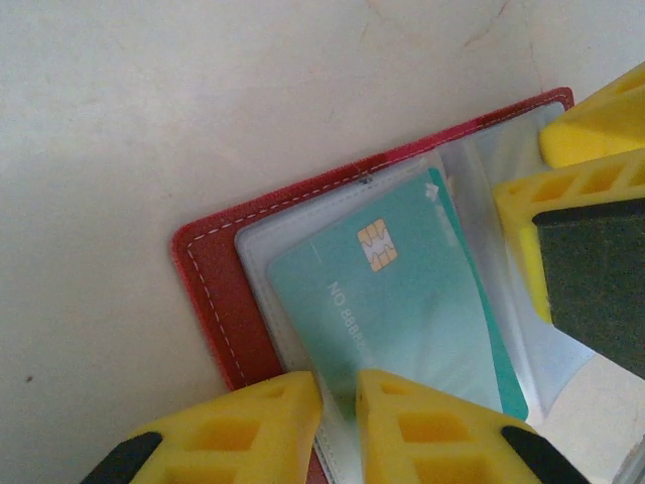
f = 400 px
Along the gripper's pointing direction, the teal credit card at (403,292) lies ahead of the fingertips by 0.016 meters.
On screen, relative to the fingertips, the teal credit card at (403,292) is higher.
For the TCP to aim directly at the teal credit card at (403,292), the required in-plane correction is 0.019 meters to the right and 0.017 meters up.
